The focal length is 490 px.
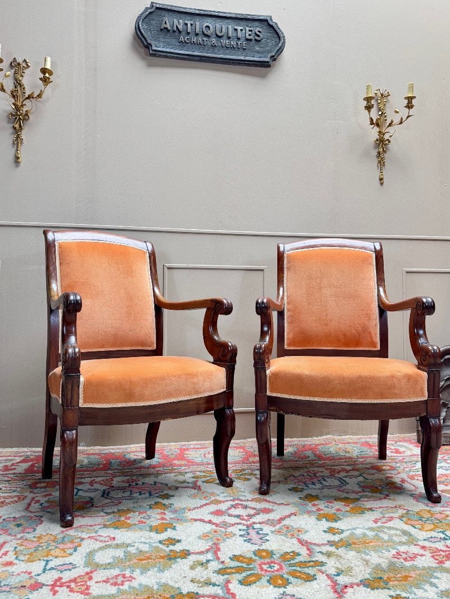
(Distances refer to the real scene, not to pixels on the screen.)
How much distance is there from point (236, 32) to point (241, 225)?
3.61 ft

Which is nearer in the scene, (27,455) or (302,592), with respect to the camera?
(302,592)

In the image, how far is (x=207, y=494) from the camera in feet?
6.09

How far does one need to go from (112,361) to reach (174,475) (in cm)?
60

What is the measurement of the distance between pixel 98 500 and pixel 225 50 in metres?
2.41

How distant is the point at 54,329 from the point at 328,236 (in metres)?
1.65

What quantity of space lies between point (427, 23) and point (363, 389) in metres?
2.50

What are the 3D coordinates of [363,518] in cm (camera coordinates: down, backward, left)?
(74, -164, -46)

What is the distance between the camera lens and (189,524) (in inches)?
62.0

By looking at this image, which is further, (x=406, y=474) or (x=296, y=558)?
(x=406, y=474)

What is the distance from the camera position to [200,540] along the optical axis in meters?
1.45

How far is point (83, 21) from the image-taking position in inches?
105

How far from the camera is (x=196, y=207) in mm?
2738

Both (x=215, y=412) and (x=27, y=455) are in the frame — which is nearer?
(x=215, y=412)

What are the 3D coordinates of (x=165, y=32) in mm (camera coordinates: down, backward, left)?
(-1473, -2721, 327)

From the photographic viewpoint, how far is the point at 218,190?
2767mm

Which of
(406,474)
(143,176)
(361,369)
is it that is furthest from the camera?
(143,176)

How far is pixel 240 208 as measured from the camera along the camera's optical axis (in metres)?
2.78

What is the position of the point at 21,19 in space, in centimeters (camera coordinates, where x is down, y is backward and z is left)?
(-148, -260, 107)

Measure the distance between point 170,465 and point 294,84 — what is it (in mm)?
2216

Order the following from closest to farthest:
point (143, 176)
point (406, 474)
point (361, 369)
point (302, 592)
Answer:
point (302, 592)
point (361, 369)
point (406, 474)
point (143, 176)

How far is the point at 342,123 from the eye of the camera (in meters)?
2.91

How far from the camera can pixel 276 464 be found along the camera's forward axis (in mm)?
2257
